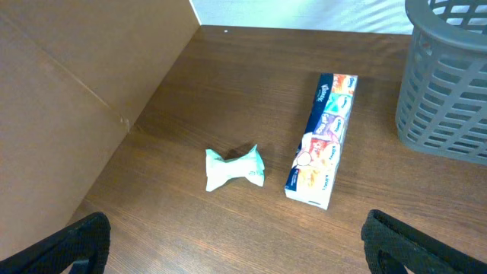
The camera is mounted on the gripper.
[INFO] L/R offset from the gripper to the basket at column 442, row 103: 24.3 centimeters to the right.
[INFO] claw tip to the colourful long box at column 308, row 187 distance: 33.1 centimeters.
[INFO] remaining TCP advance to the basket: 21.7 centimeters.
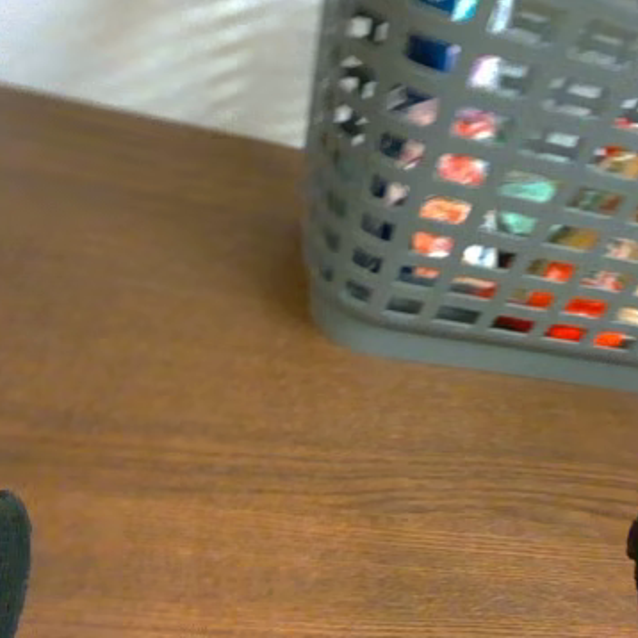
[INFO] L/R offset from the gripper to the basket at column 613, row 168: 13.0 centimeters to the right.
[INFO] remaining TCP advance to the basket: 21.9 centimeters.
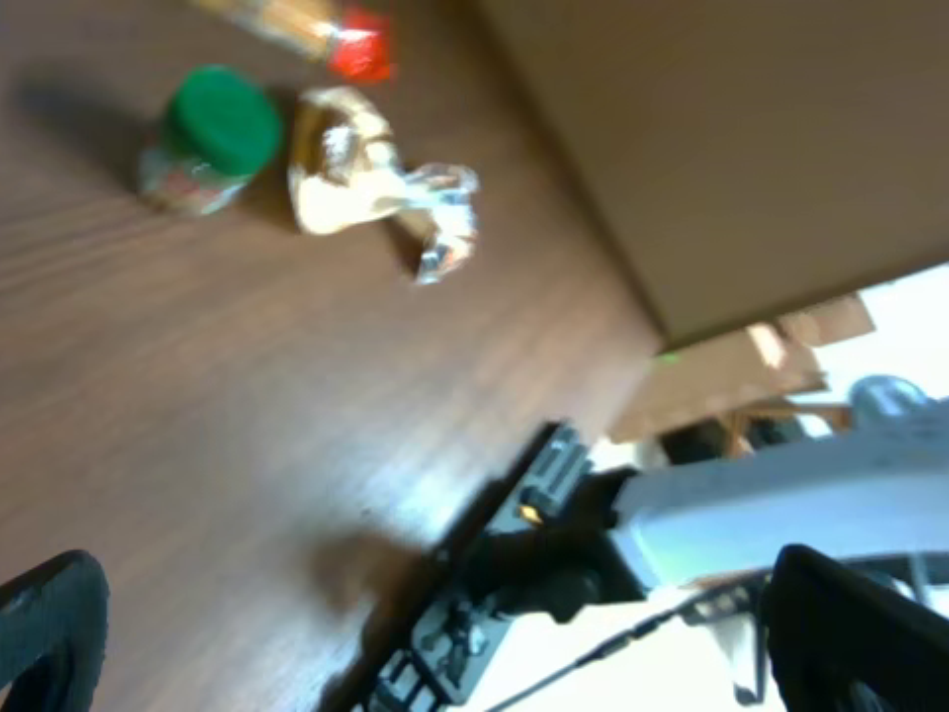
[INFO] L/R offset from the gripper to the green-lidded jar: 14.5 centimeters to the left.
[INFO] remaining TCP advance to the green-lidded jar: 34.0 centimeters.
